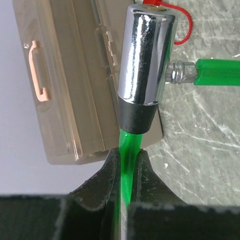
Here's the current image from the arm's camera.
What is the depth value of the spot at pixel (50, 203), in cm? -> 3.4 centimetres
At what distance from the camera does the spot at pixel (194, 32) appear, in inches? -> 16.9 inches
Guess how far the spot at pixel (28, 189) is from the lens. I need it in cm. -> 65.8 centimetres
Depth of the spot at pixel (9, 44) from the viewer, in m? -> 0.683 metres
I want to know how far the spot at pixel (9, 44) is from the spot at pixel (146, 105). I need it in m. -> 0.676 metres
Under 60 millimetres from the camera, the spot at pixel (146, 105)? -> No
